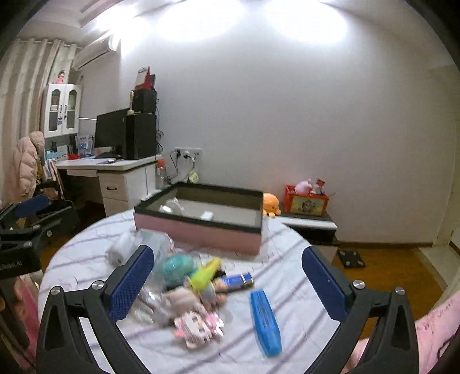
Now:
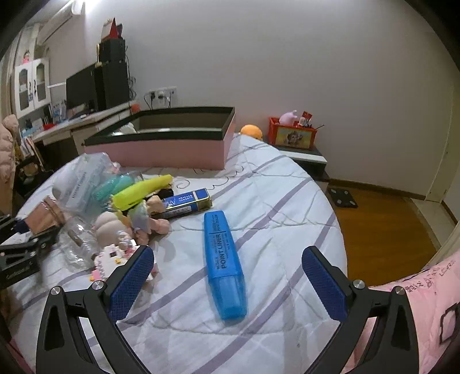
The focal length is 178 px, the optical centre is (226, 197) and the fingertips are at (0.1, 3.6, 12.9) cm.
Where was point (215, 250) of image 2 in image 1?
[262, 317]
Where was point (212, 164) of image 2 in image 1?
[250, 250]
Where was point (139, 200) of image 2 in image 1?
[207, 281]
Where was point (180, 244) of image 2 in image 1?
[236, 312]
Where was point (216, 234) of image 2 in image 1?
[261, 307]
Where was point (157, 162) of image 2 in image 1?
[204, 242]
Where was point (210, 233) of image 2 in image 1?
[257, 306]
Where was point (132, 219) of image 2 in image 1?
[202, 294]
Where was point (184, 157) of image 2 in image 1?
[229, 243]
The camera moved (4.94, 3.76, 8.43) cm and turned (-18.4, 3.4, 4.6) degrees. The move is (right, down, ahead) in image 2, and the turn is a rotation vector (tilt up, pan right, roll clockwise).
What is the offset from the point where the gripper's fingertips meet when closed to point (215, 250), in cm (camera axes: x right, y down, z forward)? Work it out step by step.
Match in image 1: (262, 317)
Lens distortion: too large to triangulate
Estimated depth ≈ 13.2 cm
Right of the camera ≈ -0.8 cm
Down from the camera ≈ 4.1 cm
Offset = (right, down, depth) − fingertips = (-0.8, 4.1, 13.2) − (0.1, 3.6, 12.9) = (-0.9, 0.5, 0.3) cm
Is that point where the fingertips would close? yes
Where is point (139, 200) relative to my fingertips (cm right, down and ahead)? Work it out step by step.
Match in image 1: (207, 281)
Lens distortion: too large to triangulate
Estimated depth ≈ 15.1 cm
Right of the camera ≈ -8.1 cm
Down from the camera ≈ 0.3 cm
Offset = (right, down, depth) − fingertips = (-8.1, 0.3, 15.1) − (0.1, 3.6, 12.9) = (-8.2, -3.3, 2.2) cm
Is that point where the fingertips would close? no
